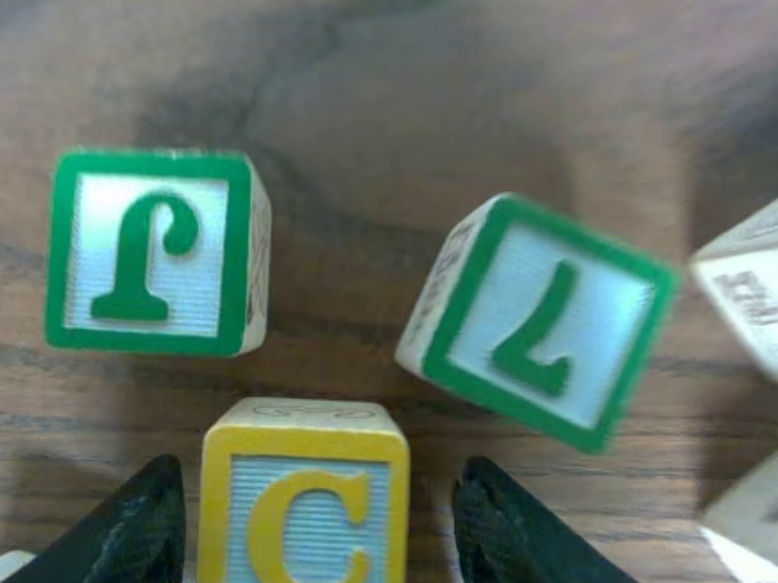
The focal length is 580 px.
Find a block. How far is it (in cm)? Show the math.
Position in the image: (544, 301)
Opposite edges: (496, 409), (580, 226)
Size in pixels = √((580 - 496)² + (409 - 226)²) = 201 px
True size ≈ 3.0 cm
Distance from the camera = focal length × true size / size in pixels = 580 × 3.0 / 201 = 8.7 cm
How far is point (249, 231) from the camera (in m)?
0.086
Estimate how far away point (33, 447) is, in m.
0.114
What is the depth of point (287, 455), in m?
0.081
